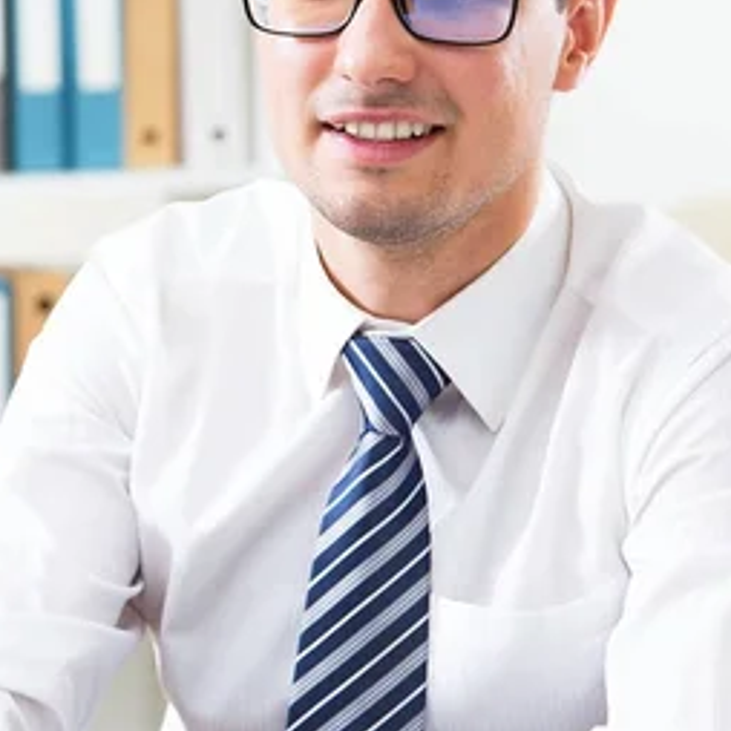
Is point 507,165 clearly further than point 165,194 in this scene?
No

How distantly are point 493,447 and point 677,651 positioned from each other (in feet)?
0.71

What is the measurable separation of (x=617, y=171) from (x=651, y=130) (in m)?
0.10

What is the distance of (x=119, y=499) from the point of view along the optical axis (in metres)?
1.77

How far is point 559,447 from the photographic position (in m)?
1.68

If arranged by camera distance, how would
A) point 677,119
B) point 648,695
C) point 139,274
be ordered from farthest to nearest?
point 677,119 → point 139,274 → point 648,695

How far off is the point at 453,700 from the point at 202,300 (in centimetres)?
31

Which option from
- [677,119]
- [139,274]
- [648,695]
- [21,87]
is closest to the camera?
[648,695]

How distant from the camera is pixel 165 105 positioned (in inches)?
153

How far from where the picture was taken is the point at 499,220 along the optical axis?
1.74 metres

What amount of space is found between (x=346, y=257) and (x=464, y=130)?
13cm

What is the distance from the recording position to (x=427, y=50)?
163cm

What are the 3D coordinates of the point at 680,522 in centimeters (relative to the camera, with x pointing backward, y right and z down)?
(-160, 17, 8)

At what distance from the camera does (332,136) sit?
164cm

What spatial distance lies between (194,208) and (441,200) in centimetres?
27

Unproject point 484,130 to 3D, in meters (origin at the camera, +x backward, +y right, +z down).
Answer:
(-1.66, 0.07, -0.13)

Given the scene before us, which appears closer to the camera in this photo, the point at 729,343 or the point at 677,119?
the point at 729,343

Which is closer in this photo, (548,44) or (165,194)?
(548,44)

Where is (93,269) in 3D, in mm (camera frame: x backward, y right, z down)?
(-1853, -167, -59)

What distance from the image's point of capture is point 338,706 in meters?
1.64

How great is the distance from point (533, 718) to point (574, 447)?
15cm

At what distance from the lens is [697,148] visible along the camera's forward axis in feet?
16.3

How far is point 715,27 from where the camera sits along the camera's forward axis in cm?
499
